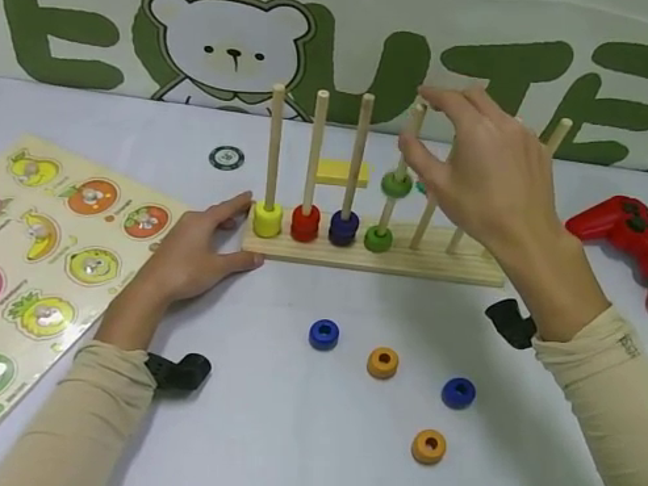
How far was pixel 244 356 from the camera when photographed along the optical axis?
55.1cm

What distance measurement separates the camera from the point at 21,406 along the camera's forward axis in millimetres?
505

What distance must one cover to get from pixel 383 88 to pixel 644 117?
0.306m

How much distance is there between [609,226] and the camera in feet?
2.125

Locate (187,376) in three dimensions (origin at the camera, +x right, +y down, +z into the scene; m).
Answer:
(-0.112, 0.123, 0.506)

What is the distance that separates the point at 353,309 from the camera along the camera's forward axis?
0.599 meters

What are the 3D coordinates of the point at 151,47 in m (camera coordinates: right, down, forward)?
(-0.191, -0.243, 0.692)

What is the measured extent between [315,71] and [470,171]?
0.356m

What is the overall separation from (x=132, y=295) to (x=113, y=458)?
140 millimetres

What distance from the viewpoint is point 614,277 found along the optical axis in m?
0.657

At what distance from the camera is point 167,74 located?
28.45 inches

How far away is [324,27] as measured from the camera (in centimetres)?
64.6

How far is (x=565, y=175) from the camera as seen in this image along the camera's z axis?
750 millimetres

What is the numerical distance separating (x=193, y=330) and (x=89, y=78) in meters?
0.390

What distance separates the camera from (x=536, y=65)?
641 mm

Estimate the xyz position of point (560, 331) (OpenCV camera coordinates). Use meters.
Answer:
(0.151, 0.063, 0.381)
